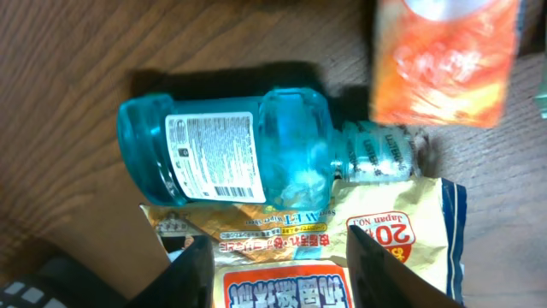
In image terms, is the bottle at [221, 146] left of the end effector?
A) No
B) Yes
B) Yes
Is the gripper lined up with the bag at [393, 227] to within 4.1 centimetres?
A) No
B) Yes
A) No
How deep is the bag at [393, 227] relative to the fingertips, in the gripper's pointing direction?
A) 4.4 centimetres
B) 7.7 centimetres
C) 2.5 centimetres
A) 4.4 centimetres
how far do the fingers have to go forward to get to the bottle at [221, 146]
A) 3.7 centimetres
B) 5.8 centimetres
B) 5.8 centimetres
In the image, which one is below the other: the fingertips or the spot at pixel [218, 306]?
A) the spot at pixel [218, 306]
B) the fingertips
A) the spot at pixel [218, 306]
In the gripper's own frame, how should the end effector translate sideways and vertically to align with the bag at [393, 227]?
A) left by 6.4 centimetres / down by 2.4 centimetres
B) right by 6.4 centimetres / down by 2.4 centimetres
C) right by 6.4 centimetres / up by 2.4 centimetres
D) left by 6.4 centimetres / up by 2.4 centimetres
B) right by 6.4 centimetres / down by 2.4 centimetres
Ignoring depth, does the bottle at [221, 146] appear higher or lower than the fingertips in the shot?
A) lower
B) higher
B) higher
